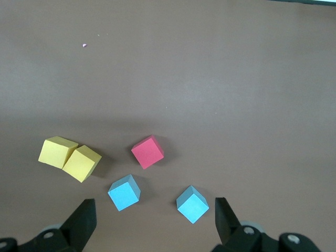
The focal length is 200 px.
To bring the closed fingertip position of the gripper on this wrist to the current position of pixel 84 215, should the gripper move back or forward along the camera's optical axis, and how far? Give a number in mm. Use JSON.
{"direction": "back", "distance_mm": 34}

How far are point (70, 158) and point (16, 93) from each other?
0.789 feet

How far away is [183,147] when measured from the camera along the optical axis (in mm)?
567

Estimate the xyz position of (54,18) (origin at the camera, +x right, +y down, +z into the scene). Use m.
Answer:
(-0.300, -0.284, 0.527)

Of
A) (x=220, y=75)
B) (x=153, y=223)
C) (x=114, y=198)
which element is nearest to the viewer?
(x=114, y=198)

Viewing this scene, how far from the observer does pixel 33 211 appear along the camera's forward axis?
1.880 ft

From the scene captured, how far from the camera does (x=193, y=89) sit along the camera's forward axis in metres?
0.552

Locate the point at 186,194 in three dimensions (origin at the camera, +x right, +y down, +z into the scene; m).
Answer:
(0.045, 0.185, 0.549)

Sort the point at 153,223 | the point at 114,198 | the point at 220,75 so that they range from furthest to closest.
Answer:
the point at 153,223 > the point at 220,75 > the point at 114,198

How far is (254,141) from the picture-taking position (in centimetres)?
56.8

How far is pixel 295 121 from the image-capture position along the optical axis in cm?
56.5

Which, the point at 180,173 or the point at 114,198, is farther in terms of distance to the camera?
the point at 180,173

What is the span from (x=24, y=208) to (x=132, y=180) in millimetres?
321

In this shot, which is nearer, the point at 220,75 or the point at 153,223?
the point at 220,75

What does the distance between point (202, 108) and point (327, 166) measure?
1.316ft

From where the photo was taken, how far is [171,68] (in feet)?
1.789

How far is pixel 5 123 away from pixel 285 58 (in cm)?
78.4

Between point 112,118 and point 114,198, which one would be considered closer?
point 114,198

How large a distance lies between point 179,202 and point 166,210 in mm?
66

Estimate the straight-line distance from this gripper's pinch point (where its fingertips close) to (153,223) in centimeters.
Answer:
47.7

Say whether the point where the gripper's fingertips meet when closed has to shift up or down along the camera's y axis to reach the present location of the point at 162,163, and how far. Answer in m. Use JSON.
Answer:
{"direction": "down", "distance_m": 0.042}

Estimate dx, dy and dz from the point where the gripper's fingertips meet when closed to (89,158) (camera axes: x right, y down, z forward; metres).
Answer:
(-0.189, 0.019, 0.344)

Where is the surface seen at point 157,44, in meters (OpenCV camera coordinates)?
(-0.032, -0.219, 0.539)

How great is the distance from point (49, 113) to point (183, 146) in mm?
376

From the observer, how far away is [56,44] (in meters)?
0.534

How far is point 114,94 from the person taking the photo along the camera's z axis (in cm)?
54.9

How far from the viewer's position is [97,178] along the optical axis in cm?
57.2
